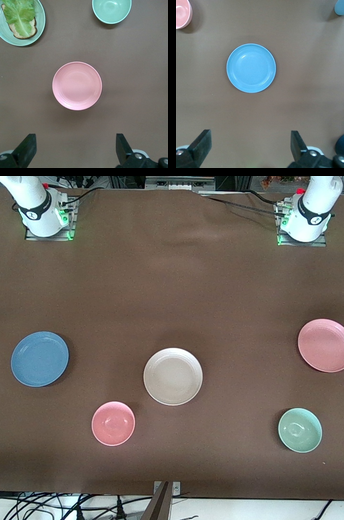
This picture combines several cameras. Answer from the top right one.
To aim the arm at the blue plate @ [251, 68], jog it 2 centimeters left and 8 centimeters up.
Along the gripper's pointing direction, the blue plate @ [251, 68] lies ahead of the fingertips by 42 centimeters.
